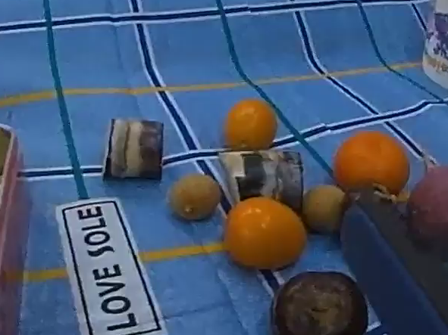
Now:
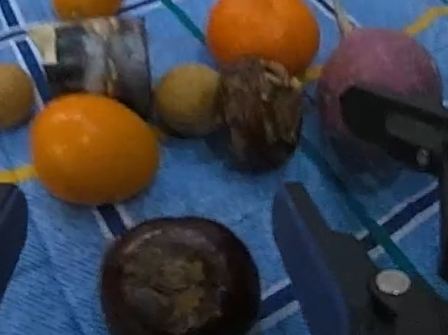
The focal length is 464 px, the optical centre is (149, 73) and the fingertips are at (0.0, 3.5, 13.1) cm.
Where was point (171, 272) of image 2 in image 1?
[320, 299]
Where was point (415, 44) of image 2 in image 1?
out of view
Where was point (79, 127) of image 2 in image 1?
[260, 217]
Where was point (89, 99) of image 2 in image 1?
[265, 201]
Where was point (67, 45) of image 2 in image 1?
[252, 166]
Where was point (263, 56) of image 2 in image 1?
[374, 181]
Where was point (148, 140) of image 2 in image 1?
[300, 229]
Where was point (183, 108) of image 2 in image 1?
[321, 213]
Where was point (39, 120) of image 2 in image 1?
[234, 212]
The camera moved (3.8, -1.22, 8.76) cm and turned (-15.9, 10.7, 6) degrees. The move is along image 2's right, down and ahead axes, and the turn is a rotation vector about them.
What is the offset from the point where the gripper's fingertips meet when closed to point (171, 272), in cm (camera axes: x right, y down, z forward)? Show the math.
Same point in image 1: (320, 299)
Lens distortion: too large to triangulate
Depth: about 10.7 cm
Right of the camera: about 0.5 cm
Down from the camera: about 4.9 cm
From the fingertips = (right, down, depth) - fingertips = (0.5, 4.9, 10.7) - (0.0, 3.5, 13.1) = (0.5, 1.4, -2.4) cm
Would closing now pinch that exact spot? maybe
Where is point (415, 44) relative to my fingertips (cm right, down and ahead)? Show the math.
Same point in image 1: out of view, so can't triangulate
Depth: about 14.5 cm
Right of the camera: about 9.5 cm
Down from the camera: about -1.0 cm
From the fingertips = (right, down, depth) - fingertips = (9.5, -1.0, 14.5) - (0.0, 3.5, 13.1) = (9.5, -4.5, 1.4) cm
Would closing now pinch that exact spot? no
